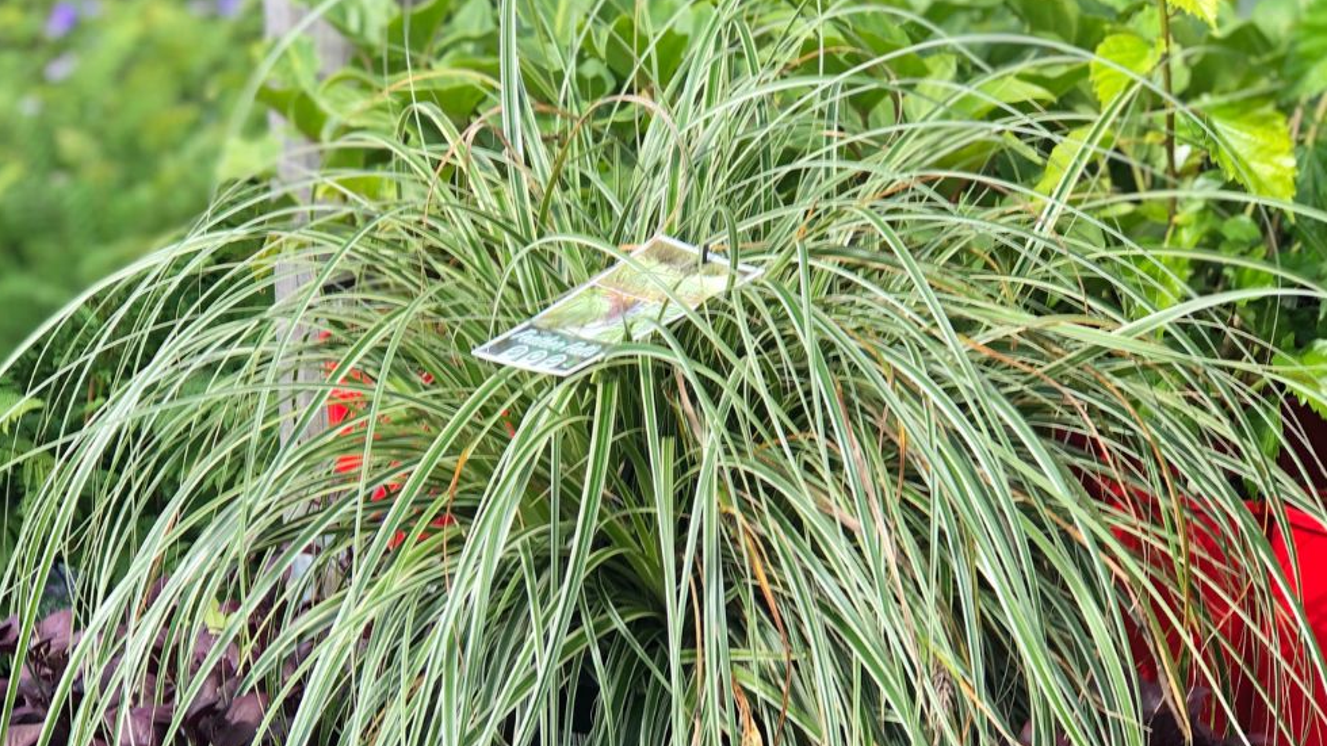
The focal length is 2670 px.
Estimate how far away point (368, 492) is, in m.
1.01
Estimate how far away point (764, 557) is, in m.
0.99
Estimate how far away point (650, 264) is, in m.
1.02
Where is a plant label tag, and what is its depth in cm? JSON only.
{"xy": [615, 306], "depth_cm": 100.7}
